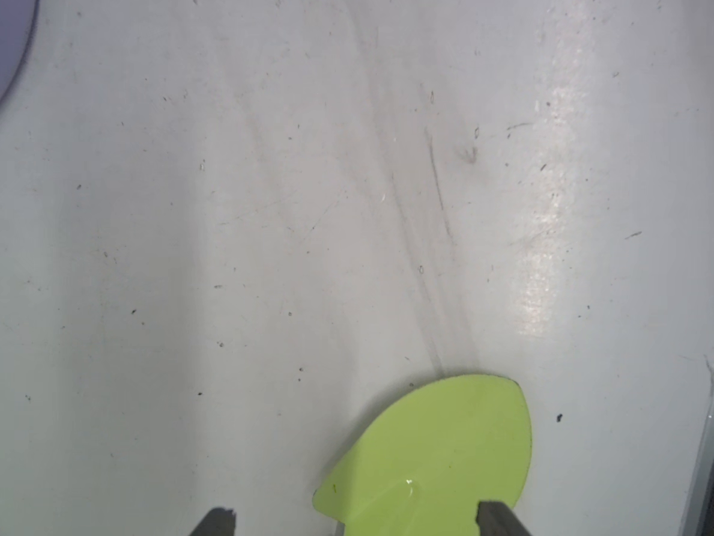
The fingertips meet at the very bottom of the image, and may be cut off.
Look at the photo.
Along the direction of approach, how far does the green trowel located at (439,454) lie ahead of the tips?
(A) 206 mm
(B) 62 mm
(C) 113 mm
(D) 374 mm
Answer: (B)
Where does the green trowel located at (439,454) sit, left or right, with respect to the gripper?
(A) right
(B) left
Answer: (A)
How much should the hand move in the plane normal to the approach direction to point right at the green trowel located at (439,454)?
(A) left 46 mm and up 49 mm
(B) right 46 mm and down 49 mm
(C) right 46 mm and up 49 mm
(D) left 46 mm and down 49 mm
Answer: (B)
